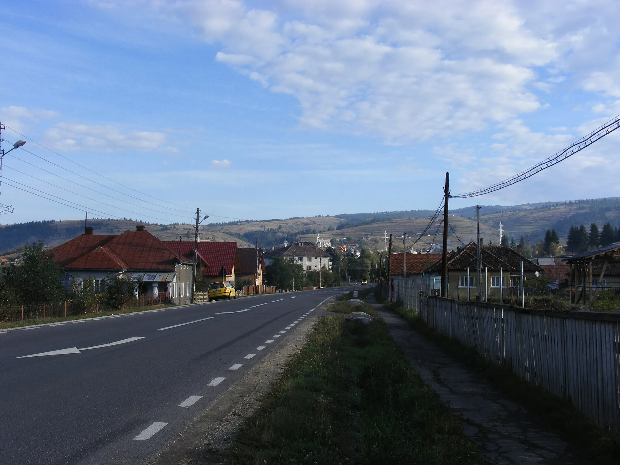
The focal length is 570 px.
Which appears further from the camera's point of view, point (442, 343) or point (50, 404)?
point (442, 343)

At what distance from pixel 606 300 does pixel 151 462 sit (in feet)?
66.8

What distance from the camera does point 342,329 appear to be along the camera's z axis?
19.2 meters

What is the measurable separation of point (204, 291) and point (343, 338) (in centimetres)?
4572

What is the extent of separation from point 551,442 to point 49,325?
16.0 metres

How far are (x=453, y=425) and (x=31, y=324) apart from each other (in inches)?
647

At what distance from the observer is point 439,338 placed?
17.2 m

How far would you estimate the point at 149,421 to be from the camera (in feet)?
21.4

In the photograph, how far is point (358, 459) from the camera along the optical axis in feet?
17.8

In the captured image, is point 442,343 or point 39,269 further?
point 39,269

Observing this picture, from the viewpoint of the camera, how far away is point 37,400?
7.26m

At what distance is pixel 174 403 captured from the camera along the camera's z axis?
7.50 metres

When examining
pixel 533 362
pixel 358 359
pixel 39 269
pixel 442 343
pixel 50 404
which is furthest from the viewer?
pixel 39 269

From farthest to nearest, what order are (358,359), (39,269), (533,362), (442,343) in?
(39,269)
(442,343)
(358,359)
(533,362)

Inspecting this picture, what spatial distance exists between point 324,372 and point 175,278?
41.5 metres

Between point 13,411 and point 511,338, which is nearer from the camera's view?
point 13,411

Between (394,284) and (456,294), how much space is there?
13.2 meters

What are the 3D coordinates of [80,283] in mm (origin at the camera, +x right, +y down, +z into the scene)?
(-13914, 3109, 34438)

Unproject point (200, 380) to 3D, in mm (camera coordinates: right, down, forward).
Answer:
(-1789, 2422, 9289)

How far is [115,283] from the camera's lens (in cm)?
3159

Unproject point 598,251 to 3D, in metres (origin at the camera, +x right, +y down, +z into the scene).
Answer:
(12.96, 0.83, 25.48)

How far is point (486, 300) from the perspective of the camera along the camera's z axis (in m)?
25.9

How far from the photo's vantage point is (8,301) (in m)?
25.3
